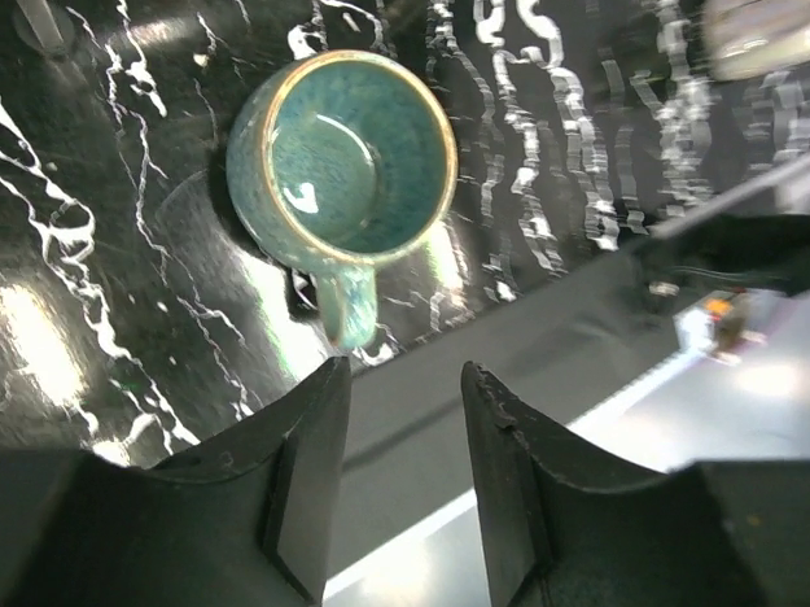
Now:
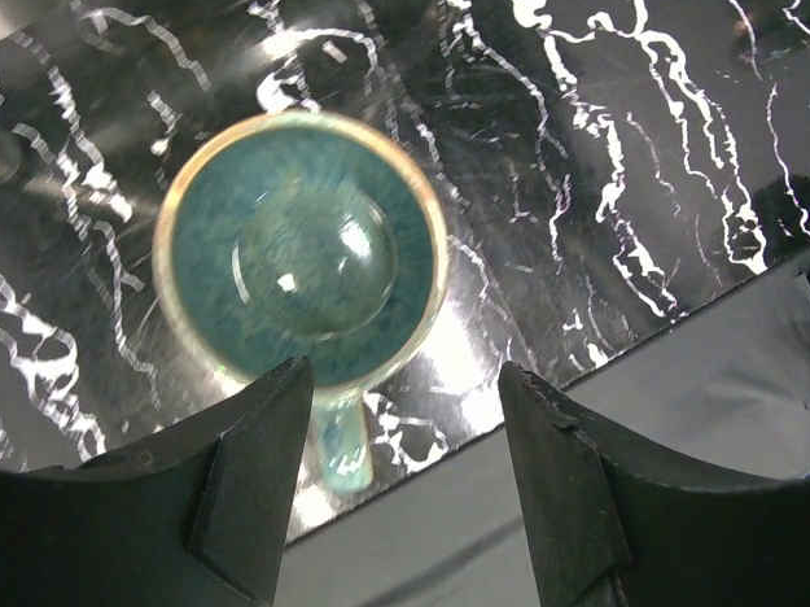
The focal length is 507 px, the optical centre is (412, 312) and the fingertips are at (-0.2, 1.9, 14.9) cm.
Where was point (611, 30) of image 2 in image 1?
[534, 61]
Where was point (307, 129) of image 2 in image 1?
[377, 67]
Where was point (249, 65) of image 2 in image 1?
[282, 13]
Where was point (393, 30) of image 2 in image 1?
[394, 18]
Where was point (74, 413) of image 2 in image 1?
[82, 278]
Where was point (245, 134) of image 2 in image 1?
[340, 59]
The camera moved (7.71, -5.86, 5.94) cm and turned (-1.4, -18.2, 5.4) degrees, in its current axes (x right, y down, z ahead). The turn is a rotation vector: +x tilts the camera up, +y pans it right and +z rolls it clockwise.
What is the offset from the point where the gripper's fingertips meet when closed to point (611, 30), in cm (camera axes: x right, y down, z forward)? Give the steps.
Match in image 1: (534, 61)
Lens distortion: small
Corrected for the turn = (534, 61) rotated by (1.4, 18.2, -5.4) degrees = (698, -10)
Shift in x = 698 − 611 = 87 px
Pixels from centre = 698 − 412 = 286 px
Depth = (focal length × move right − pixels from centre × move ahead) / shift = (507 × 7.71 − 286 × 5.94) / 87 = (3908.97 − 1698.84) / 87 = 2210.13 / 87 = 25.4 cm
Right of the camera ≈ 10.1 cm
Down from the camera ≈ -14.3 cm
Offset = (right, down, depth) − fingertips = (10.1, -14.3, 25.4) − (-0.2, 1.9, 14.9) = (10.3, -16.2, 10.5) cm
Between the fingers? no
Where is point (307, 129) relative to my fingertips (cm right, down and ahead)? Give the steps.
Match in image 1: (377, 67)
Lens distortion: small
Corrected for the turn = (377, 67) rotated by (1.4, 18.2, -5.4) degrees = (516, 43)
Shift in x = 516 − 307 = 209 px
Pixels from centre = 516 − 412 = 104 px
Depth = (focal length × move right − pixels from centre × move ahead) / shift = (507 × 7.71 − 104 × 5.94) / 209 = (3908.97 − 617.76) / 209 = 3291.21 / 209 = 15.7 cm
Right of the camera = (x − centre x) × depth / focal length = (307 − 412) × 15.7 / 507 = -3.3 cm
Down from the camera = (y − centre y) × depth / focal length = (129 − 312) × 15.7 / 507 = -5.7 cm
Offset = (right, down, depth) − fingertips = (-3.3, -5.7, 15.7) − (-0.2, 1.9, 14.9) = (-3.1, -7.6, 0.8) cm
Between the fingers? no
